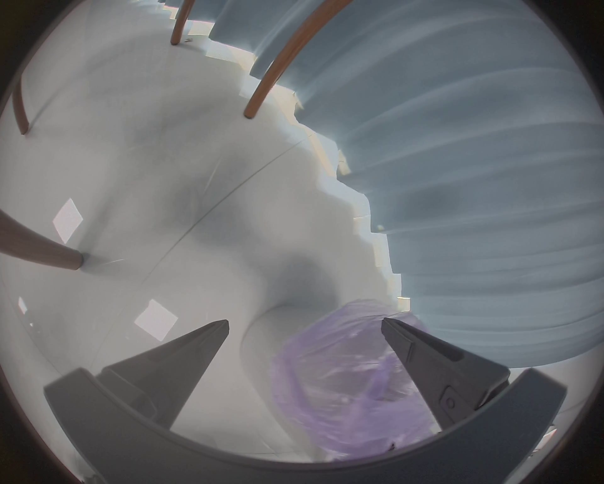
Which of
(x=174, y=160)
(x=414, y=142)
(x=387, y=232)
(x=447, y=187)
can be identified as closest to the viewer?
(x=174, y=160)

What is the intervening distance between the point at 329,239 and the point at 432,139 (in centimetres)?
33.7

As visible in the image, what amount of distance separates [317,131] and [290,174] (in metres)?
0.160

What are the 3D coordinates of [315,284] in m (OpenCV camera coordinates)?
(0.034, 0.105, 0.391)

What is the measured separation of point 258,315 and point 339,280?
0.253 meters

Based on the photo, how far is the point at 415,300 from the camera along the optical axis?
27.47 inches

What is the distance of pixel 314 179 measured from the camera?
42.6 cm

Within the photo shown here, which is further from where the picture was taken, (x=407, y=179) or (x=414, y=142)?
(x=407, y=179)

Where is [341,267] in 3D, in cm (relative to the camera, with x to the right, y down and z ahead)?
(11.5, 7.6, 46.1)

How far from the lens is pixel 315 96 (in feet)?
0.955

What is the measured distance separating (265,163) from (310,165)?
0.145 metres

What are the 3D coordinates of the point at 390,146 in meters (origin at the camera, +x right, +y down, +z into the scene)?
(0.198, -0.213, 0.305)

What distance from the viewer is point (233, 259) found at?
0.269m

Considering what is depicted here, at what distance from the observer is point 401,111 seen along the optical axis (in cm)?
27.9

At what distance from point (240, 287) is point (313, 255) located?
0.620 feet

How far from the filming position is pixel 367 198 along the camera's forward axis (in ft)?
1.773

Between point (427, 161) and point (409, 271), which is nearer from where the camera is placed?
point (427, 161)

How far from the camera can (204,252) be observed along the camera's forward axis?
0.236 m

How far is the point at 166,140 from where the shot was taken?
0.651 ft

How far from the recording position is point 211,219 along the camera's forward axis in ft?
0.816

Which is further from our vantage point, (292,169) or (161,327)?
(292,169)

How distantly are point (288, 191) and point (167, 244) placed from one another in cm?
26.5

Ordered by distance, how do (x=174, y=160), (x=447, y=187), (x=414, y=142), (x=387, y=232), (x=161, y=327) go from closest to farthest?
(x=161, y=327) → (x=174, y=160) → (x=414, y=142) → (x=447, y=187) → (x=387, y=232)
